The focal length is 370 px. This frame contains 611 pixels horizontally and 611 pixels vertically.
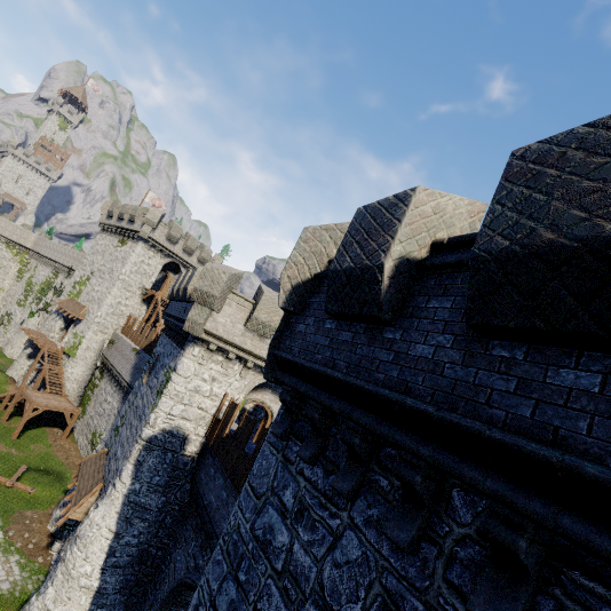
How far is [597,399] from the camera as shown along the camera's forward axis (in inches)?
104

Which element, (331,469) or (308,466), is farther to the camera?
(308,466)

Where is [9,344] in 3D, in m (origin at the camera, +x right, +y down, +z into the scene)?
(-39.23, 5.25, 45.93)

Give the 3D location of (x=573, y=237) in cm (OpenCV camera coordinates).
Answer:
(192, -49, 277)

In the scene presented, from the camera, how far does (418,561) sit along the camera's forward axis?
11.8ft

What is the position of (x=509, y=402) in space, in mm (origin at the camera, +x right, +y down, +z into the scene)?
(1652, 789, 3115)

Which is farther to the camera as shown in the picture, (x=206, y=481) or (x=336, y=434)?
(x=206, y=481)

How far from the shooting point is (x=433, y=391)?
3764 millimetres

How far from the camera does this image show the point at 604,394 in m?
2.64

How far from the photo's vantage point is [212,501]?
13467 millimetres

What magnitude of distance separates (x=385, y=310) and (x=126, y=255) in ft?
128

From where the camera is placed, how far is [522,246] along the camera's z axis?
309 cm

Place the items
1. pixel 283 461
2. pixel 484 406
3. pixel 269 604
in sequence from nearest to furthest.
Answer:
pixel 484 406
pixel 269 604
pixel 283 461

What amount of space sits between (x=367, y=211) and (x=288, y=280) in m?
2.32

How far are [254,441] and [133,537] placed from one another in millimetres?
6603

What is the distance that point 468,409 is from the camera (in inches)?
133

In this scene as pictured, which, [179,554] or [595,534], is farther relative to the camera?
[179,554]

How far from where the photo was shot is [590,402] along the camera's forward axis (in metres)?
2.68

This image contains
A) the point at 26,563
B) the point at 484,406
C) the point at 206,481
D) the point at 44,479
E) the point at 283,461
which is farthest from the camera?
the point at 44,479

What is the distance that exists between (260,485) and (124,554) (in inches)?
509

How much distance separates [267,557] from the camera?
17.4 ft

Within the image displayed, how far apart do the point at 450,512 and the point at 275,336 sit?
173 inches

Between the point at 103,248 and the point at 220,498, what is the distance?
36551 millimetres
